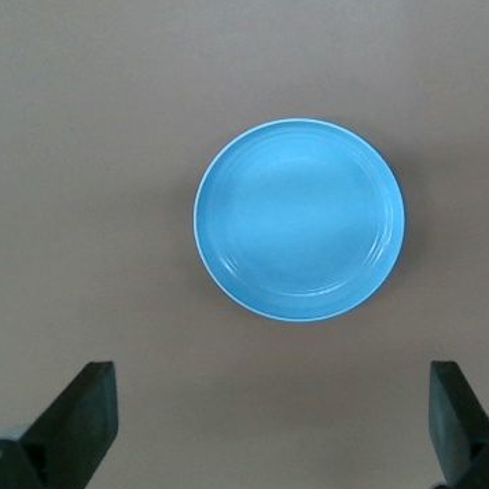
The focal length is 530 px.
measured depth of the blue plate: 51.5 centimetres
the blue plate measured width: 19.6 centimetres
